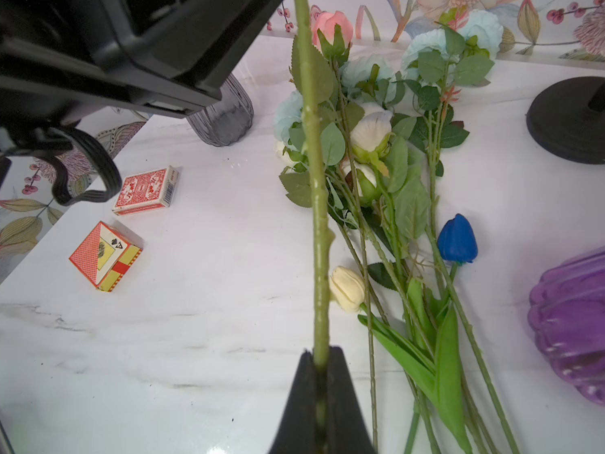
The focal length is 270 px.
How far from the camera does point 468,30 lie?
338 millimetres

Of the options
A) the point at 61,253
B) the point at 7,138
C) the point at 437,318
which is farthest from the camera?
the point at 61,253

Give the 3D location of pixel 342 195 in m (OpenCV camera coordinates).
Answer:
(0.045, -0.034, 0.304)

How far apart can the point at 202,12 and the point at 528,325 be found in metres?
0.309

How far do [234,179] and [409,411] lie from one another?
0.347 metres

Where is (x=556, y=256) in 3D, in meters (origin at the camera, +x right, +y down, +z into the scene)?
(0.242, 0.026, 0.247)

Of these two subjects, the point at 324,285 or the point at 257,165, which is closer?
the point at 324,285

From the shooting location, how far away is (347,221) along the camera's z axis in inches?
11.44

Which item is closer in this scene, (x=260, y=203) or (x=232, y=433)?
(x=232, y=433)

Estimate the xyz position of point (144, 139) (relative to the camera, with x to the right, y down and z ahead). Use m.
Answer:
(-0.306, -0.160, 0.541)

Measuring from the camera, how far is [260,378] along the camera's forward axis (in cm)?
28.7

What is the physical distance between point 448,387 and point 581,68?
40.3cm

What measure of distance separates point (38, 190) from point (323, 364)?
0.679 m

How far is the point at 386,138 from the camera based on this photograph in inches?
11.81

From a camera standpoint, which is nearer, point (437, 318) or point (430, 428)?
point (430, 428)

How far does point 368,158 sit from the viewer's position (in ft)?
1.002

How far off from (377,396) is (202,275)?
0.801 feet

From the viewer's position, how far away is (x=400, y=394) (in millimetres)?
242

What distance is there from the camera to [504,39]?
37.4 centimetres

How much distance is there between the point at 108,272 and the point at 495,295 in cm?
47.0

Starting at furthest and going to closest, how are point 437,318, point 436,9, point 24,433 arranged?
point 436,9
point 24,433
point 437,318

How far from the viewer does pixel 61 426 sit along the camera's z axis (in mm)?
334

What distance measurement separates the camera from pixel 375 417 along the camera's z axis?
0.783 ft
